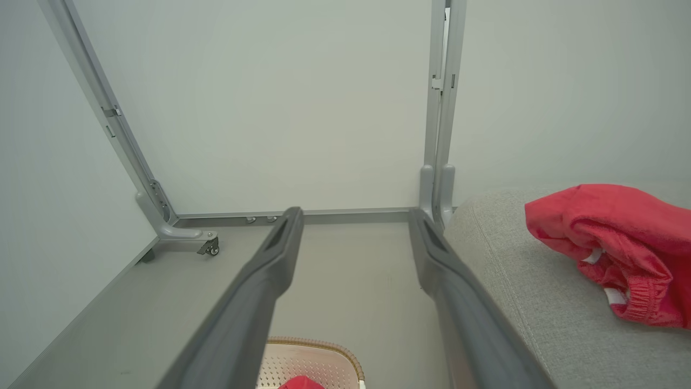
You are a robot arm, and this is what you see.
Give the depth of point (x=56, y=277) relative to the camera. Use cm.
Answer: 60.4
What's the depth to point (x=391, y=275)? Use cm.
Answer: 77.2
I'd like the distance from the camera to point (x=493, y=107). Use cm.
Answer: 73.0
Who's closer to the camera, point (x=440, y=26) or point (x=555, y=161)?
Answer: point (x=440, y=26)
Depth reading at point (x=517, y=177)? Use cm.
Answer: 82.7
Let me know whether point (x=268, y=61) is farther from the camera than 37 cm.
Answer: Yes.
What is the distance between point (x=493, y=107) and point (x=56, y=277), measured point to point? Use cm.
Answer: 120.4
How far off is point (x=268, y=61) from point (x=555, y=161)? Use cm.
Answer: 89.6
